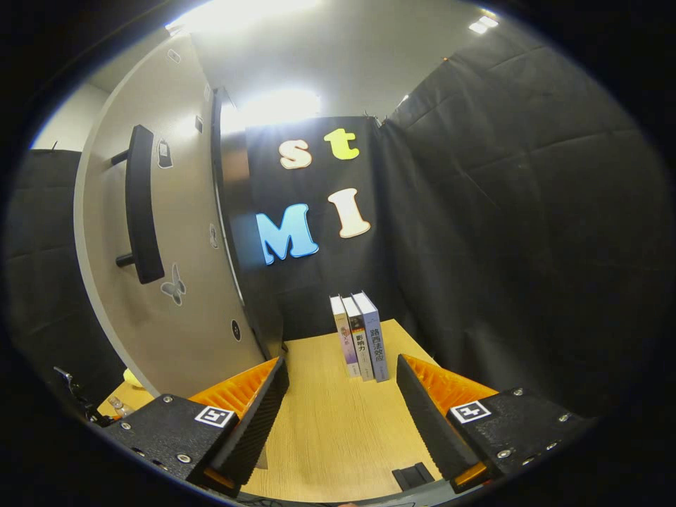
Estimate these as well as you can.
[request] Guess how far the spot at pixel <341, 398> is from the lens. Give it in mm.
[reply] 403 mm.
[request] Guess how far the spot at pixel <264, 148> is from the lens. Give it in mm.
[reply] 1186 mm.
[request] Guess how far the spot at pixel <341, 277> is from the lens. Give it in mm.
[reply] 1093 mm.
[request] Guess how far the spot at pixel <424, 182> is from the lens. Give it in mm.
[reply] 931 mm.
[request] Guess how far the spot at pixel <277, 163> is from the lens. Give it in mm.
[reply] 1169 mm.
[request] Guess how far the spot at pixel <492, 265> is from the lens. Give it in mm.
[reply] 620 mm.
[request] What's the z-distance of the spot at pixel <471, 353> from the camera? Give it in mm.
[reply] 678 mm.
